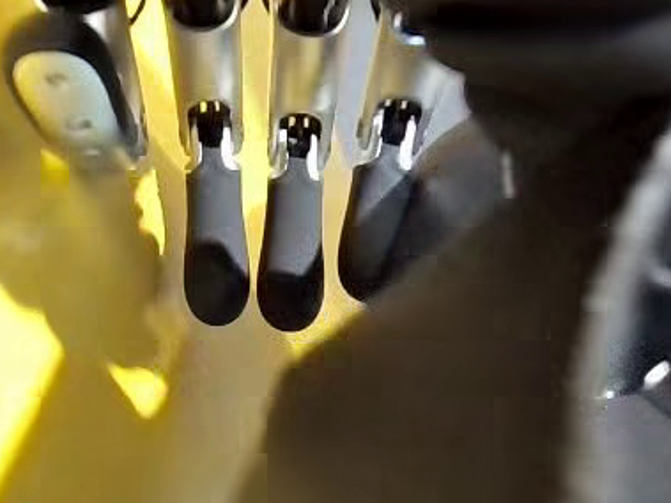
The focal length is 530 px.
Which has more distance from the camera: pixel [100, 243] or pixel [454, 266]?
Answer: pixel [100, 243]
Say the depth of pixel [432, 154]. (Unit: mm) Digits only.
Answer: 138
Estimate the distance between the camera and pixel [206, 25]. (Unit: mm) Digits only.
Answer: 100
Estimate how far pixel [206, 25] lies from pixel [100, 243] in the physical scene. (Unit: mm) Digits only.
Answer: 92
If I'm looking through this camera, how far away is pixel [461, 448]? (Unit: mm) Digits only.
Answer: 66
